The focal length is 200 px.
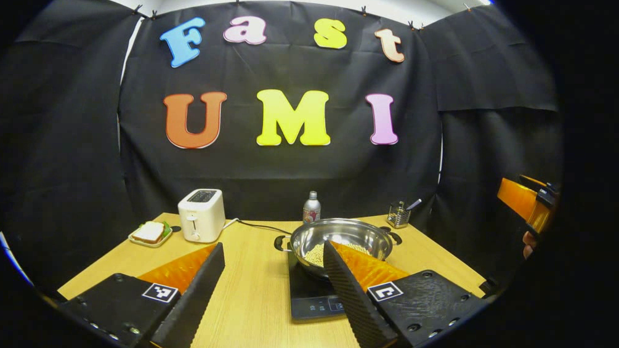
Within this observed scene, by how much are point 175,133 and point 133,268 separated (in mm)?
691

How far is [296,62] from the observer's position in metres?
0.828

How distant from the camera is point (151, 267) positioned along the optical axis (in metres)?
0.360

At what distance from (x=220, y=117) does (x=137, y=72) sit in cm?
60.5

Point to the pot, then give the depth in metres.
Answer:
(342, 239), 0.554 metres

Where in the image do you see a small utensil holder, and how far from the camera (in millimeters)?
[399,214], 708 millimeters

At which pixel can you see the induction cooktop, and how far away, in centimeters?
(310, 299), 32.5 centimeters

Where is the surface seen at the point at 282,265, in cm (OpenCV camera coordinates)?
(-6.6, 29.2, 49.7)

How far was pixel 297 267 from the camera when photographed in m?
0.462

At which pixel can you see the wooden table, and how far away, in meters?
(254, 305), 0.323 meters

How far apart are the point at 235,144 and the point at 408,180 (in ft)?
3.039

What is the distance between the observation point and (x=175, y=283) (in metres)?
0.070

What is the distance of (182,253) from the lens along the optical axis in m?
0.468

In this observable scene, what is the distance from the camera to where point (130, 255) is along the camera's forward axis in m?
0.361

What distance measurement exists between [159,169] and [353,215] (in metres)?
0.987

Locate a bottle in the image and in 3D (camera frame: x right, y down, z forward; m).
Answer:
(311, 208), at (0.008, 0.132, 0.655)

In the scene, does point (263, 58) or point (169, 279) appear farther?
point (263, 58)

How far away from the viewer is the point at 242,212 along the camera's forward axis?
87.2 cm

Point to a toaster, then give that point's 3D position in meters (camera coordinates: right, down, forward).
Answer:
(202, 215), at (-0.323, 0.151, 0.530)

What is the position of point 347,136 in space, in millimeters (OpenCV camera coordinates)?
(190, -203, 931)

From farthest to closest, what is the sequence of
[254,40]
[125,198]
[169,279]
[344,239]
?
1. [254,40]
2. [125,198]
3. [344,239]
4. [169,279]

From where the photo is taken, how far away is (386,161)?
959 mm

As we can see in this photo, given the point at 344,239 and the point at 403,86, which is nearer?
the point at 344,239
